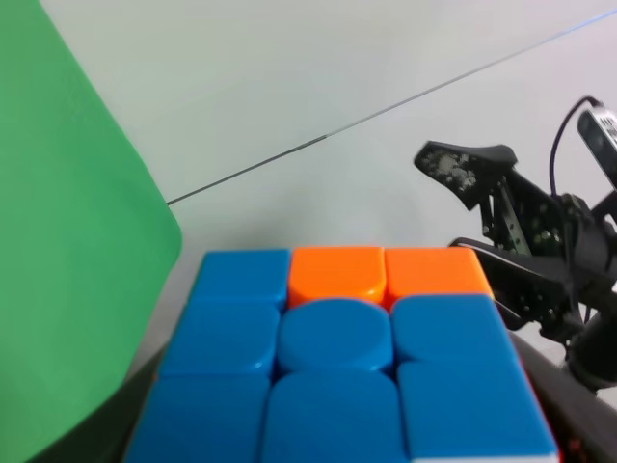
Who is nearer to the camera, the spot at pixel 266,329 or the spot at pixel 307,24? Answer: spot at pixel 266,329
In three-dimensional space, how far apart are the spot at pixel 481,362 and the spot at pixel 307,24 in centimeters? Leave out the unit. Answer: 55.0
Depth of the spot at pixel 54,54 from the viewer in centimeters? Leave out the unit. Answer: 53.8
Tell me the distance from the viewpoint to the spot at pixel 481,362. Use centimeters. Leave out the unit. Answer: 8.0
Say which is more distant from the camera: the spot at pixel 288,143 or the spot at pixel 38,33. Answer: spot at pixel 288,143
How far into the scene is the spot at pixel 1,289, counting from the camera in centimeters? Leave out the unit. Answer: 40.1
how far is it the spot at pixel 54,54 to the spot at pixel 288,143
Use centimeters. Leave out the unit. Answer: 24.7
